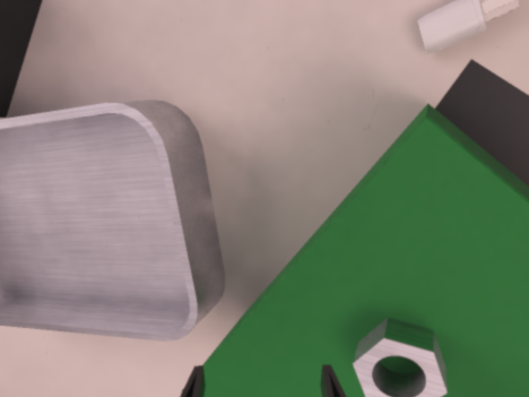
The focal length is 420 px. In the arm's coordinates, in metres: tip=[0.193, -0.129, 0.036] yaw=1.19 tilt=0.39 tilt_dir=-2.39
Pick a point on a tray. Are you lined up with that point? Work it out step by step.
Tray: at (72, 219)
Going straight down, the gripper lands at: (309, 294)
Gap right in the picture: about -0.226 m
Gap up in the picture: about -0.018 m, after correcting for the viewing angle (in raw pixels, the point is above the landing spot)
Picture right, in the arm's axes = (cos(yaw), sin(yaw)) = (cos(1.19), sin(1.19)) = (0.372, 0.928)
Picture up, in the arm's axes = (-sin(yaw), cos(yaw)) = (-0.928, 0.372)
Move = gap right * picture right + gap up * picture up = -0.226 * (0.372, 0.928) + (-0.018) * (-0.928, 0.372) = (-0.067, -0.216) m
Goal = tip + move = (0.193, -0.129) + (-0.067, -0.216) = (0.126, -0.345) m
Length of the move = sqrt((-0.067)^2 + (-0.216)^2) = 0.226 m
Lined up (within 0.02 m)? 0.226 >= 0.02, so no
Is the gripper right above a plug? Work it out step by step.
Plug: at (466, 17)
Going straight down, the gripper lands at: (309, 294)
Gap right in the picture: about 0.050 m
Gap up in the picture: about 0.116 m
Picture right, in the arm's axes = (cos(yaw), sin(yaw)) = (cos(1.19), sin(1.19)) = (0.372, 0.928)
Picture up, in the arm's axes = (-sin(yaw), cos(yaw)) = (-0.928, 0.372)
Move = gap right * picture right + gap up * picture up = 0.050 * (0.372, 0.928) + 0.116 * (-0.928, 0.372) = (-0.089, 0.090) m
Goal = tip + move = (0.193, -0.129) + (-0.089, 0.090) = (0.104, -0.039) m
Length of the move = sqrt((-0.089)^2 + 0.090^2) = 0.127 m
Lined up (within 0.02 m)? 0.127 >= 0.02, so no
